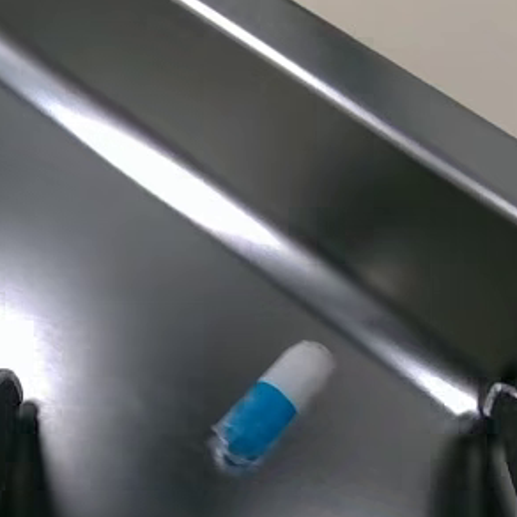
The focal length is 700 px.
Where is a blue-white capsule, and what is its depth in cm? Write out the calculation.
Position in the image: (252, 427)
Opposite edges: (218, 464), (326, 349)
Apparent span = √((326 - 218)² + (464 - 349)²) = 158 px
True span ≈ 2.6 cm
Distance = focal length × true span / apparent span = 700 × 2.6 / 158 = 11.5 cm
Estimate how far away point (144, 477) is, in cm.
10.5
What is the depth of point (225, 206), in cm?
12.4
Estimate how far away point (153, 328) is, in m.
0.115
